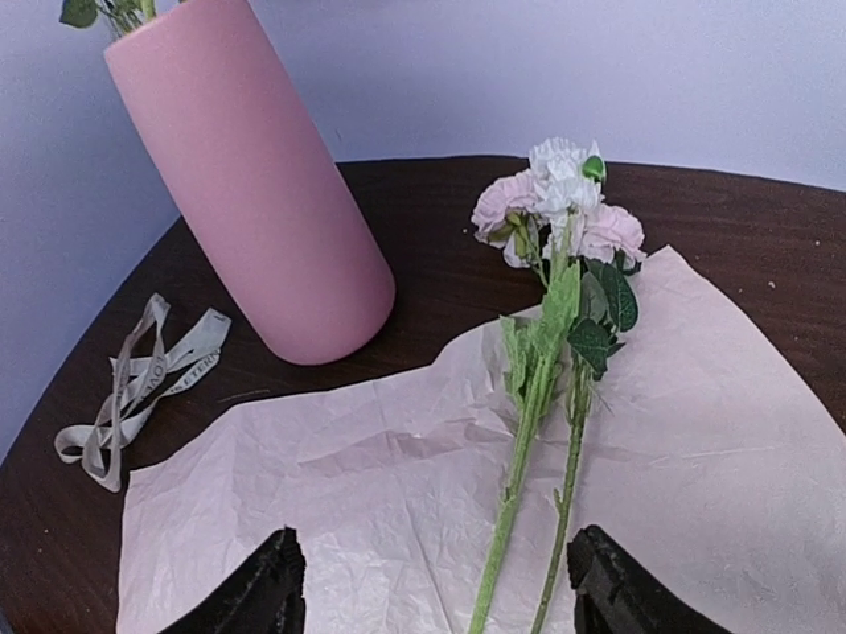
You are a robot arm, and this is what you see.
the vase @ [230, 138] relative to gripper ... Left by 4.3 in; up by 3.5 in; forward by 6.7 in.
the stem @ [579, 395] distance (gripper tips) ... 7.5 in.
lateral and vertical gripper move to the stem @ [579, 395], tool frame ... Right by 3.5 in; down by 2.5 in.
